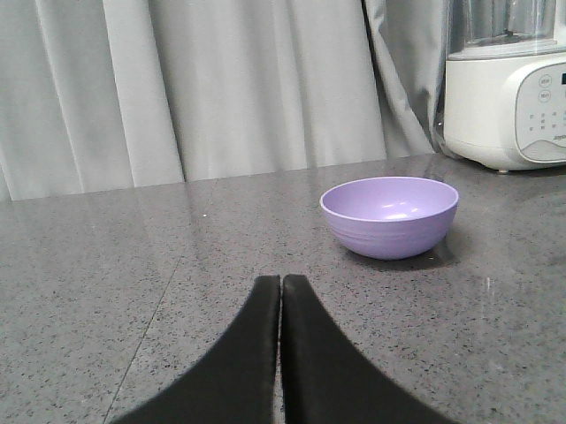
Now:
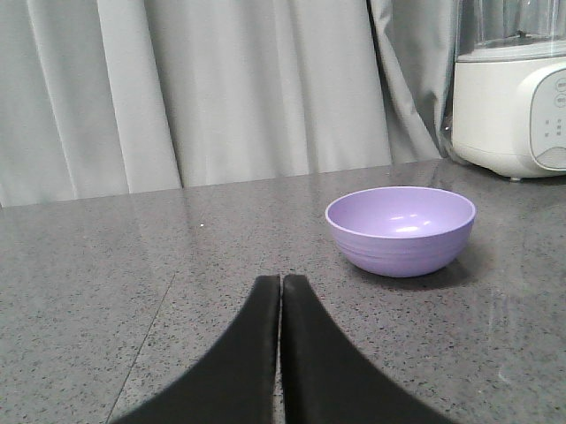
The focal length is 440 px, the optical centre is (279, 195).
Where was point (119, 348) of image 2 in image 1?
[131, 322]
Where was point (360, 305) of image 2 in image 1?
[351, 283]
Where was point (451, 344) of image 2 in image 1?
[433, 316]
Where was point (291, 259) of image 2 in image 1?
[289, 245]
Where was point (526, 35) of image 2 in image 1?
[513, 34]
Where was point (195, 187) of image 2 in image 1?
[197, 181]
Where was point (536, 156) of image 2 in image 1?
[521, 149]
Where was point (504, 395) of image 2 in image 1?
[478, 357]
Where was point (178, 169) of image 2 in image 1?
[181, 163]
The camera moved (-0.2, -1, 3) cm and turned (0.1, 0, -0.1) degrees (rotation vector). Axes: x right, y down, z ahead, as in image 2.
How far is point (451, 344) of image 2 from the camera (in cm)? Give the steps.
Same point in image 1: (433, 316)
Lens distortion: small
Without the rotation = (433, 316) rotated by (-0.1, 0, 0.1) degrees = (433, 317)
Disparity in y = 317 - 344 = -27 px
Pixels from centre = 317 - 195 = 122 px
Depth = (focal length · move down - pixels from centre · move ahead) / disparity = (440 · (-1) - 122 · 3) / (-27) = (-440 - 366) / (-27) = -806 / (-27) = 29.9 cm
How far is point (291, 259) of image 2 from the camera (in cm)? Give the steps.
Same point in image 1: (289, 245)
Lens distortion: small
Without the rotation = (289, 245) rotated by (-0.1, 0, 0.1) degrees = (289, 246)
Disparity in y = 246 - 259 = -13 px
Pixels from centre = 246 - 195 = 51 px
Depth = (focal length · move down - pixels from centre · move ahead) / disparity = (440 · (-1) - 51 · 3) / (-13) = (-440 - 153) / (-13) = -593 / (-13) = 45.6 cm
